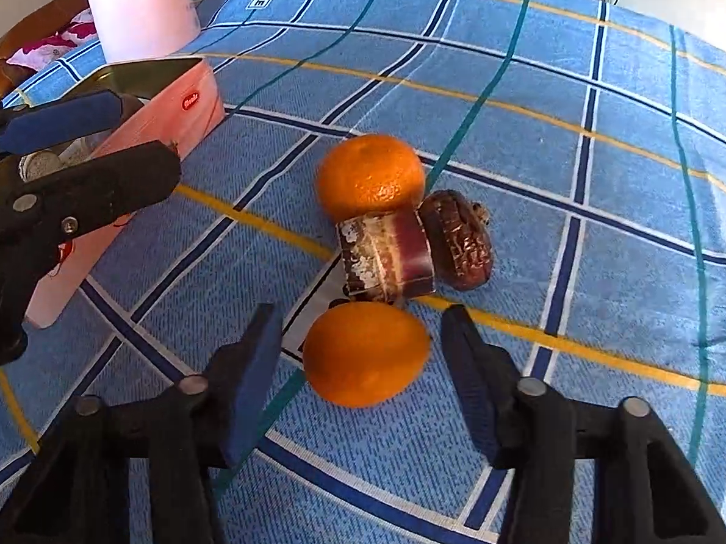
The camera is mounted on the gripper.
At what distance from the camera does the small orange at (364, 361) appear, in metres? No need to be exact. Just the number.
0.10

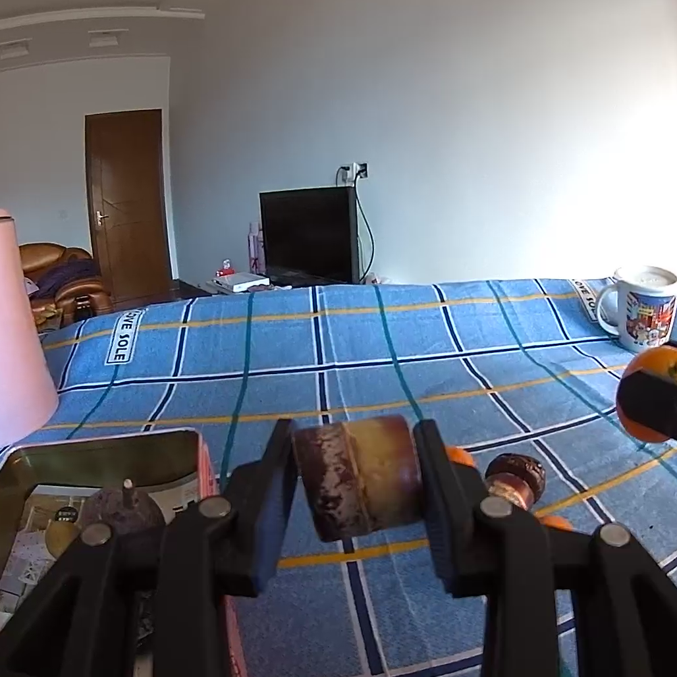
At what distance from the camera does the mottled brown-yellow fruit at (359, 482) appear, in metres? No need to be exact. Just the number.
0.09

